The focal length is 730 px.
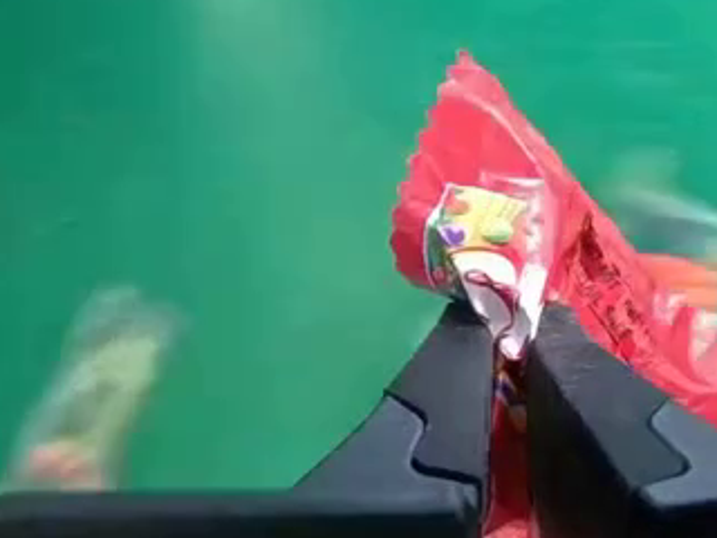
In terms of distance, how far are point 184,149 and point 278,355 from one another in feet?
0.302

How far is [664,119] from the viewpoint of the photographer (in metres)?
0.267

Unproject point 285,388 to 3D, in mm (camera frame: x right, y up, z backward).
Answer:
(-26, -44, -281)

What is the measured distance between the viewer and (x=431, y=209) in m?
0.114

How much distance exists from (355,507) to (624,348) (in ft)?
0.289

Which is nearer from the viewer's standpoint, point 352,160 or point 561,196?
point 561,196

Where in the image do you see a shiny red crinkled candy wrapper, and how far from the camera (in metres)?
(608, 299), 0.117 metres

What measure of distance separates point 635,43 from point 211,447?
22.5 centimetres

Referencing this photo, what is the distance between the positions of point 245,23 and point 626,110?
160 mm

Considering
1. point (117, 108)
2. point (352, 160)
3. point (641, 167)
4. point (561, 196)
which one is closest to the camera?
point (561, 196)

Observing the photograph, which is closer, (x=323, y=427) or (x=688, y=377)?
(x=688, y=377)

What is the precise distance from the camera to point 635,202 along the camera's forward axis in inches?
10.41

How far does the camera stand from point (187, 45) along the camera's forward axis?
308 mm

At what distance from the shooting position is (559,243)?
0.360ft

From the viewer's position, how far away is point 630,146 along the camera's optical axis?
26.8 centimetres

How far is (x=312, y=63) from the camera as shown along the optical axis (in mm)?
297

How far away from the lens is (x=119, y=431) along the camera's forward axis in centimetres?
29.0

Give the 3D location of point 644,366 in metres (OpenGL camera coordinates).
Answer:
(0.046, -0.016, -0.114)
